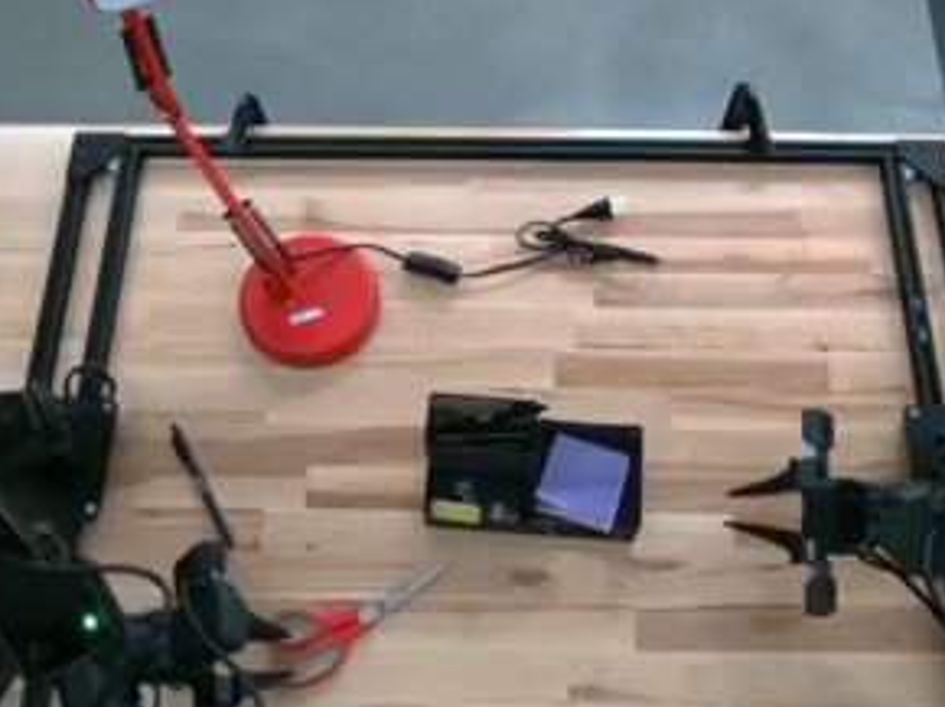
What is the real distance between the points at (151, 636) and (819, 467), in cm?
59.3
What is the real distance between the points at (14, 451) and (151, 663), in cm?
21.6
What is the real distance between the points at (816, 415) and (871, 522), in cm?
10.2
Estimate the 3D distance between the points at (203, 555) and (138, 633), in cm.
9.5
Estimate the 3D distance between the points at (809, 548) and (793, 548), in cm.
1.9
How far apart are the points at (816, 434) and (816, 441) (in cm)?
0.6
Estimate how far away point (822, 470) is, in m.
0.94
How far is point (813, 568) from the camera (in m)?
0.93
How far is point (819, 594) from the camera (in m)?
0.90
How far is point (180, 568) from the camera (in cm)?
93.3
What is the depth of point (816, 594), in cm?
89.6
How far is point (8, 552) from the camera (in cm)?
73.8
